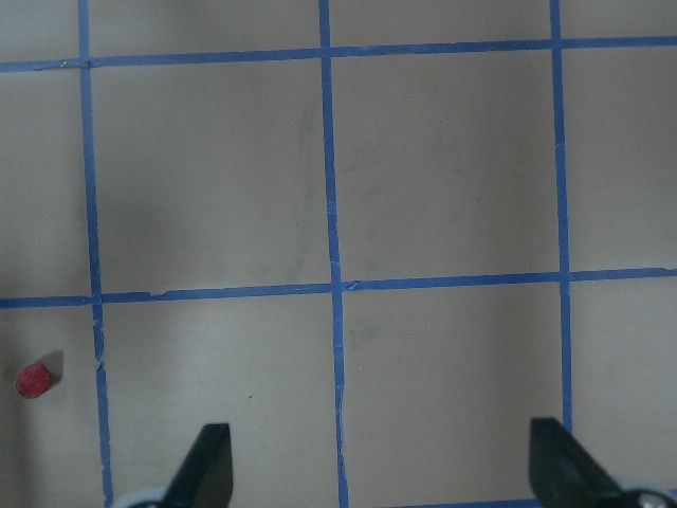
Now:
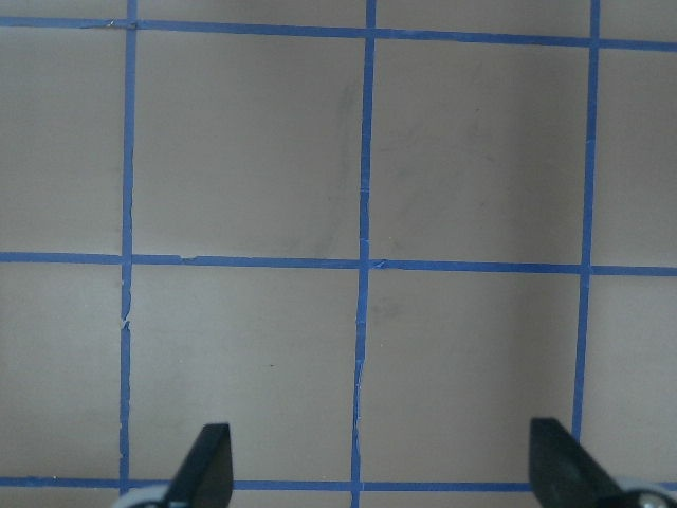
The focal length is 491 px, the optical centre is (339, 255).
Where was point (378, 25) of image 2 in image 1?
[333, 44]
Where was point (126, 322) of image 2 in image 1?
[100, 363]
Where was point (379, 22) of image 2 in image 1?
[333, 41]
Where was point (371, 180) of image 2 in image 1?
[338, 201]
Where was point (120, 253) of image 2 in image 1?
[88, 294]
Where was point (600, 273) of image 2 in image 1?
[580, 279]
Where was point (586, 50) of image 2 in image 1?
[548, 52]
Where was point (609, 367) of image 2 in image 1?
[597, 375]
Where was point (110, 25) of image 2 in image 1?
[63, 66]
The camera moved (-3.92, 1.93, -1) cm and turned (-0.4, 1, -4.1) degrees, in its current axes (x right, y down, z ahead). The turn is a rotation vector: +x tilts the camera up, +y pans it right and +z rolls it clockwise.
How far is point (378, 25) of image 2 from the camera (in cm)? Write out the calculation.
In image 1: (333, 44)
Lens distortion: small
Without the rotation = (333, 44) rotated by (0.4, -1, 4.1) degrees = (340, 40)
Disparity in x = 340 - 378 = -38 px
Pixels from centre = 340 - 339 = 1 px
Depth = (focal length * move right - pixels from centre * move ahead) / disparity = (491 * (-3.92) - 1 * (-1)) / (-38) = (-1924.72 - (-1)) / (-38) = -1923.72 / (-38) = 50.6 cm
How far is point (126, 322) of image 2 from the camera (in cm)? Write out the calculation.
In image 1: (100, 363)
Lens distortion: small
Without the rotation = (100, 363) rotated by (0.4, -1, 4.1) degrees = (83, 343)
Disparity in x = 83 - 126 = -43 px
Pixels from centre = 83 - 339 = -256 px
Depth = (focal length * move right - pixels from centre * move ahead) / disparity = (491 * (-3.92) - (-256) * (-1)) / (-43) = (-1924.72 - 256) / (-43) = -2180.72 / (-43) = 50.7 cm
